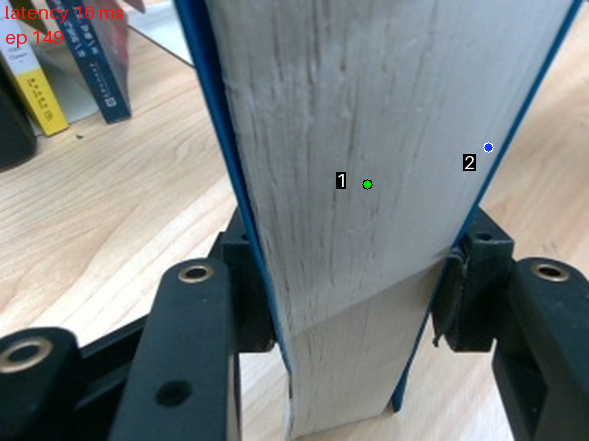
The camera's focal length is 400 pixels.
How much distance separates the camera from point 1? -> around 0.059 m
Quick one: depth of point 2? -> around 0.059 m
